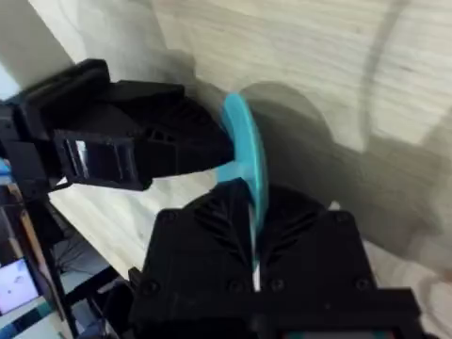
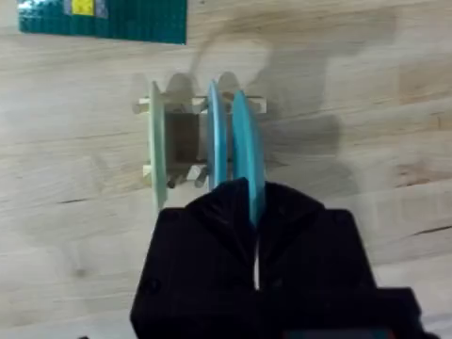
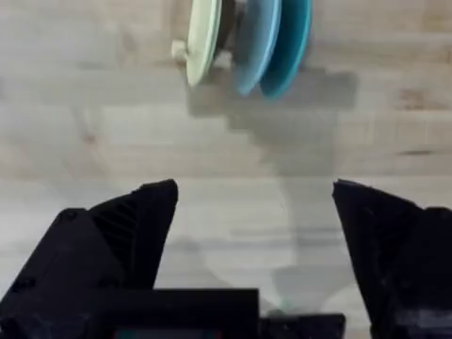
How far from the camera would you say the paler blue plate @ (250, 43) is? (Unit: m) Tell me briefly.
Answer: About 0.304 m from the camera.
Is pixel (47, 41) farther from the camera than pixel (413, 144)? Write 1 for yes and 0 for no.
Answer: 0
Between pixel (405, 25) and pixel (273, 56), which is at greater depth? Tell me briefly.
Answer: That would be pixel (405, 25).
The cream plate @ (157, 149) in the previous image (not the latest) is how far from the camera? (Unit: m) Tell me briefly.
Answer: Approximately 0.253 m.
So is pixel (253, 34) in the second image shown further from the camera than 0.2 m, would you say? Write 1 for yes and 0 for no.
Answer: 1
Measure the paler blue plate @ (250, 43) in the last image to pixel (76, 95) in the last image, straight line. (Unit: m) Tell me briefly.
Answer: They're about 0.210 m apart.
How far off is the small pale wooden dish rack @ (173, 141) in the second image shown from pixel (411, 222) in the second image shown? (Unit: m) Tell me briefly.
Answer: About 0.282 m.
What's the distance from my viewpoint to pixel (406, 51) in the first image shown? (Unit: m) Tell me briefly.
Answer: Somewhere near 0.146 m.
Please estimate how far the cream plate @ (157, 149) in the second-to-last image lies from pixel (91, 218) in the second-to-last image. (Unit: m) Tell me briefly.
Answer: Around 0.180 m.
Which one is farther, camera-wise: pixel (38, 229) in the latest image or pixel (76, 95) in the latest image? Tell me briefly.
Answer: Pixel (38, 229) in the latest image, by depth.
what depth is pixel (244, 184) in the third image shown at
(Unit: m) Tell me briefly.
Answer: 0.445 m or so.
